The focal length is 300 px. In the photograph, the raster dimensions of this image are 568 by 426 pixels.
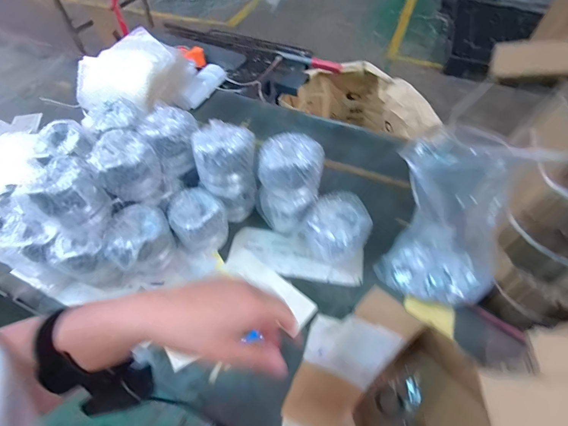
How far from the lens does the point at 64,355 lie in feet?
0.82

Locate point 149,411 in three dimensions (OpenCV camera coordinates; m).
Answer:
(-0.482, 0.708, 1.082)

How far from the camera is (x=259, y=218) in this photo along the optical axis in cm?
73.6

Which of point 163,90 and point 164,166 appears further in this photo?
point 163,90

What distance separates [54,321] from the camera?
0.26 m

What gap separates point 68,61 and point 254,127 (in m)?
0.82

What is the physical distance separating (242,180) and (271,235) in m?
0.16

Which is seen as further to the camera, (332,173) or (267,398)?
(332,173)

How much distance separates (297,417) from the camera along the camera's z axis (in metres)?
0.48

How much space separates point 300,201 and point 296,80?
0.83 meters

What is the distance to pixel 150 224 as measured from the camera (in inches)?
23.83

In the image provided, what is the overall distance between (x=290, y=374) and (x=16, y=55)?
150.0cm

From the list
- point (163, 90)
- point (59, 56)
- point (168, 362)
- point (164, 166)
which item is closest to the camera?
point (168, 362)

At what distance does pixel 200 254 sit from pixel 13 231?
36.2 cm

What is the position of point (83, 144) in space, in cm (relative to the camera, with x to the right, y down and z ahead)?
(-41.0, -13.9, 61.9)

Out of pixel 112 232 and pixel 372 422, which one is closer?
pixel 372 422

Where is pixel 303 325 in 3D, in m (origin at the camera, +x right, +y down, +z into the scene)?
(0.037, 0.216, 0.580)

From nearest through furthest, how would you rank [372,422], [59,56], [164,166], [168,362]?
1. [372,422]
2. [168,362]
3. [164,166]
4. [59,56]

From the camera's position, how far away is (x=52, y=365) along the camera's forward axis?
0.838ft

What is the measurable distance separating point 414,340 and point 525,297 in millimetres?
224

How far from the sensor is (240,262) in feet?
2.19

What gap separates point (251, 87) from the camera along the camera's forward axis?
1112mm

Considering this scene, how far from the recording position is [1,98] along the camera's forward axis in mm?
1079
